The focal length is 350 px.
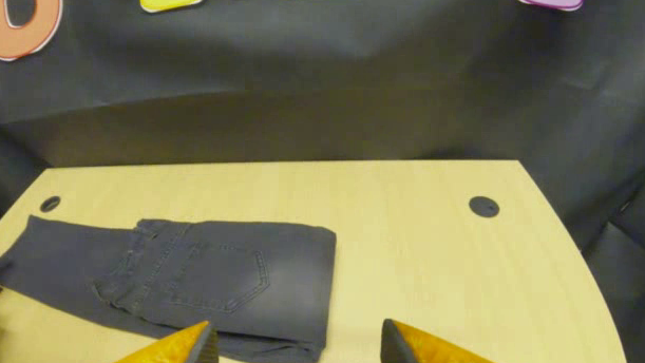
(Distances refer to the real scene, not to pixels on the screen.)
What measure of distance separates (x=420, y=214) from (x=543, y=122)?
1.170ft

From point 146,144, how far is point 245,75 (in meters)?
0.286

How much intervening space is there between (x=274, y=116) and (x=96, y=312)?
482 millimetres

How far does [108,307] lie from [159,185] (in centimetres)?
33.6

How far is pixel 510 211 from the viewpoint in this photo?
0.535 metres

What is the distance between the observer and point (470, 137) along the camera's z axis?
24.83 inches

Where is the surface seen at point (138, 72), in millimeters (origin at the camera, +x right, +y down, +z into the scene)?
(-334, -233, 530)

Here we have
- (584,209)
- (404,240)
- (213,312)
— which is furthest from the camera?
(584,209)

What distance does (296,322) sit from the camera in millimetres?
350

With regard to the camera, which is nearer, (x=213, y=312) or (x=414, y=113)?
(x=213, y=312)

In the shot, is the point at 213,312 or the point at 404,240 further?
the point at 404,240

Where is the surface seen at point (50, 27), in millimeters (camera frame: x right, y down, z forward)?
(-528, -355, 440)

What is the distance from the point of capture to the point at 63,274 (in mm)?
406

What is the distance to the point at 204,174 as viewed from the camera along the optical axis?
67.9cm

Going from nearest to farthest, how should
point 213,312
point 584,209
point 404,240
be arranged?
point 213,312, point 404,240, point 584,209

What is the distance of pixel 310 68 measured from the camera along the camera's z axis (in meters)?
0.543

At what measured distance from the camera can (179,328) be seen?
357 millimetres

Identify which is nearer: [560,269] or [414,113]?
[560,269]

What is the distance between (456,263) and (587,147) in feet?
1.618

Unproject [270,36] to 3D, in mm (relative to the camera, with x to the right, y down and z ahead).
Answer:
(-80, -269, 502)

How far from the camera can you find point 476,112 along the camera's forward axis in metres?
0.589

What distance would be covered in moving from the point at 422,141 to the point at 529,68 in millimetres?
274

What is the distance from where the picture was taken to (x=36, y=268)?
0.410m
